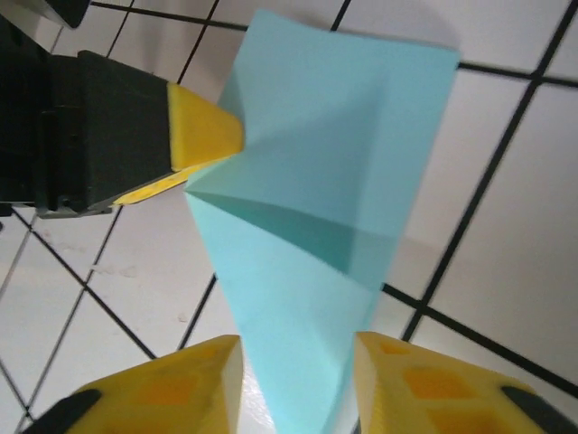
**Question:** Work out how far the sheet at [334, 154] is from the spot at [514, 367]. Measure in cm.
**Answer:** Roughly 11.2 cm in a straight line.

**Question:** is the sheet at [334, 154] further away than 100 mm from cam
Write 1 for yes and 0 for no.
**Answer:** 1

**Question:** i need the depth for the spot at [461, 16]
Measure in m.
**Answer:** Looks like 0.156 m.

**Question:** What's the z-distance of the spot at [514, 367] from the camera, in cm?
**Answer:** It's about 12.4 cm away.

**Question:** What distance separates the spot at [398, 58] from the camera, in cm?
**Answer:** Around 16.6 cm.

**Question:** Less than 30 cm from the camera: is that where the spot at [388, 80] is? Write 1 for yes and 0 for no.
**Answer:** 1

